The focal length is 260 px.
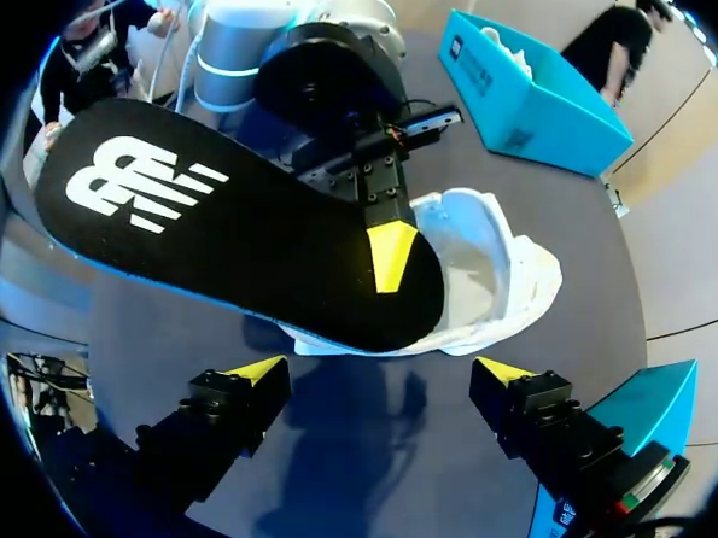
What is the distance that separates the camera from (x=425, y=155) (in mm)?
312

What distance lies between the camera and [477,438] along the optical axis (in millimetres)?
204

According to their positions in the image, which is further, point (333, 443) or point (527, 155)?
point (527, 155)

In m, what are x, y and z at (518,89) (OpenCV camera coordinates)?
(0.198, -0.233, 0.217)

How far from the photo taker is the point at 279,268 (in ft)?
0.293

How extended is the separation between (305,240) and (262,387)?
2.36 inches

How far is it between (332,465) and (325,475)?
1.7 centimetres

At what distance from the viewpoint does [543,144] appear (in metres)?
0.283

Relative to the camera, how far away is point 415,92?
36.5 centimetres

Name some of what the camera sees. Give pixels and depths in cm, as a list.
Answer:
- black-topped foam insole (221, 226): 7.3 cm

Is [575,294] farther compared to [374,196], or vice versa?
[575,294]

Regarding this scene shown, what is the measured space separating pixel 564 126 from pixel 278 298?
0.421 metres

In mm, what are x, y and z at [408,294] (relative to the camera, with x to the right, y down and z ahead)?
(29, 15, 147)

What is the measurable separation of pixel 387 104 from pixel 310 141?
60mm

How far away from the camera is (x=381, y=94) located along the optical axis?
4.94 inches

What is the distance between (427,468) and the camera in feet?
0.637

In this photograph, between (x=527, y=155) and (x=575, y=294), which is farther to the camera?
(x=527, y=155)

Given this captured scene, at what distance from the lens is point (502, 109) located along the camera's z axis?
26.3 cm
